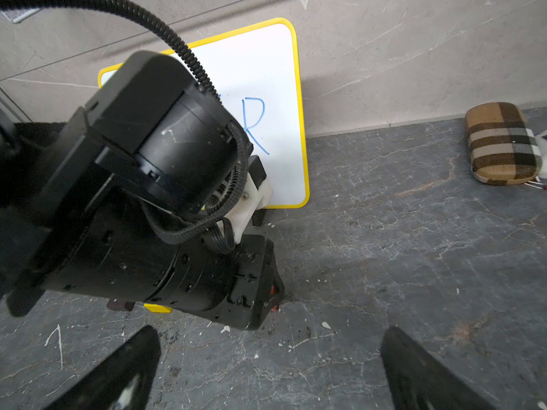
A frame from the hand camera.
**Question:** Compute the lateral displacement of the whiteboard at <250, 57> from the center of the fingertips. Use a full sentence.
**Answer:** The TCP must translate sideways to align with the whiteboard at <250, 57>, by 3.0 cm to the left.

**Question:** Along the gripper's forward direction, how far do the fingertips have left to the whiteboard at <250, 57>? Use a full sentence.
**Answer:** Moving straight along its axis, the tool tip reaches the level of the whiteboard at <250, 57> after 24.9 cm.

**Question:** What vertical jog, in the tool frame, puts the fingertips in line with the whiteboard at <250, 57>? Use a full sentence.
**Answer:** The TCP, moving up or down in the tool frame to center on the whiteboard at <250, 57>, needs to go 11.2 cm up.

